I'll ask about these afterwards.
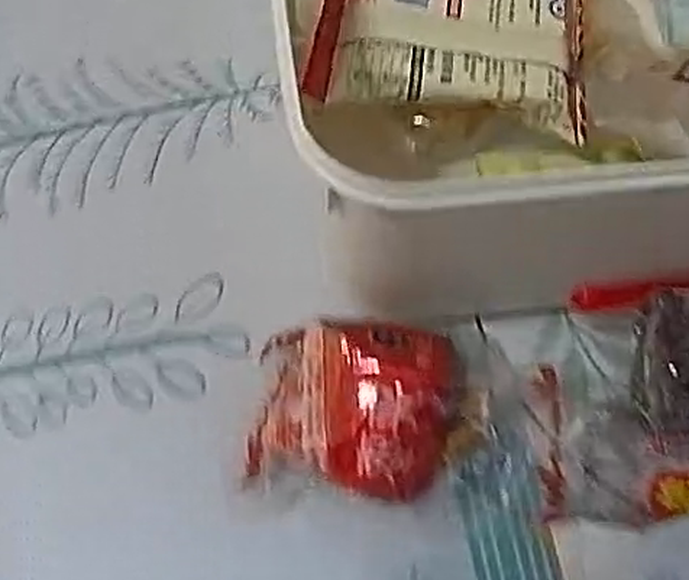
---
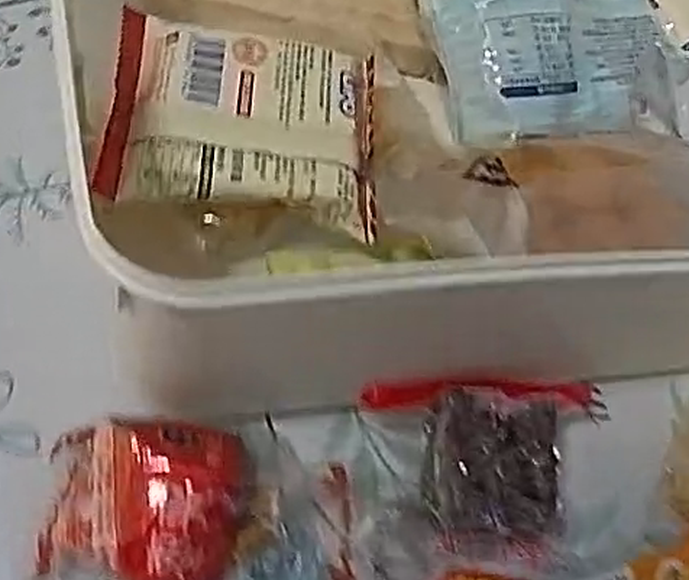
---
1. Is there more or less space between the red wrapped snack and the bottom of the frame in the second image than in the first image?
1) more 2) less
2
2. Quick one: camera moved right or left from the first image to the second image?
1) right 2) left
1
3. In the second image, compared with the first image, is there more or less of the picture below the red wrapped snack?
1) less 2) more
1
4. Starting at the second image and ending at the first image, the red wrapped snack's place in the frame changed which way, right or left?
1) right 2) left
1
